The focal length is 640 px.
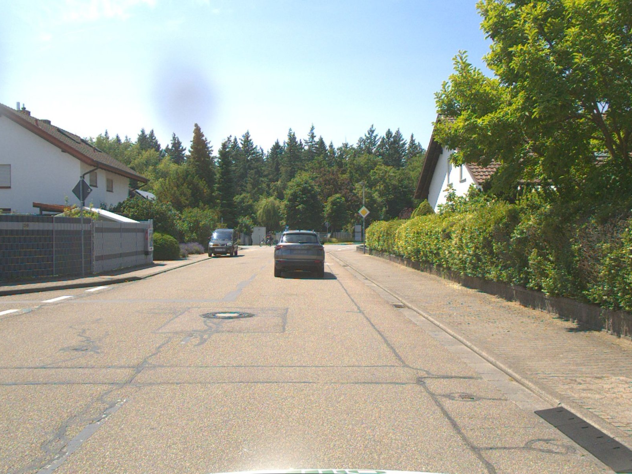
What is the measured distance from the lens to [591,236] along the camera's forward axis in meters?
9.86

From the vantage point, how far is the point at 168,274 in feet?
78.3

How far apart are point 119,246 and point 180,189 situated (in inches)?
1420

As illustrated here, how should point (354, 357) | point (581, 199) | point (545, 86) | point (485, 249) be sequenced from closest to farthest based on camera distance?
point (354, 357) < point (545, 86) < point (581, 199) < point (485, 249)

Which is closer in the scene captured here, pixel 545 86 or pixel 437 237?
pixel 545 86

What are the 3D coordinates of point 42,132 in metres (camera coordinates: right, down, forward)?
(-15.26, -5.57, 35.18)

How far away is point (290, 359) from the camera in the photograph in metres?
7.67

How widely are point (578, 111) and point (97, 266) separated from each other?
17.6 metres

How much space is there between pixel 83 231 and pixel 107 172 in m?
22.9

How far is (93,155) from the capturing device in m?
37.8

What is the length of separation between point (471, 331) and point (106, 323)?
19.2ft

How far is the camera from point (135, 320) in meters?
10.8

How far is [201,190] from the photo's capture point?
61791 millimetres

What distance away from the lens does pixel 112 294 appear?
15.5 meters

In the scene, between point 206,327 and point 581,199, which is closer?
point 206,327

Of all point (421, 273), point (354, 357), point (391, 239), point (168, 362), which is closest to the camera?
point (168, 362)

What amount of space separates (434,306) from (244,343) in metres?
5.72

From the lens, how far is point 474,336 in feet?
30.8

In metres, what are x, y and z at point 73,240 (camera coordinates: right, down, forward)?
(-8.23, 0.12, 21.49)

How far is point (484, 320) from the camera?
36.6 feet

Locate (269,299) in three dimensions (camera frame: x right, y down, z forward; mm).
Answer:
(-1062, 1366, 14603)

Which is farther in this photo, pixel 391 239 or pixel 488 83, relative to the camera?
pixel 391 239

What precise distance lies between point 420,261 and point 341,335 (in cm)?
1567
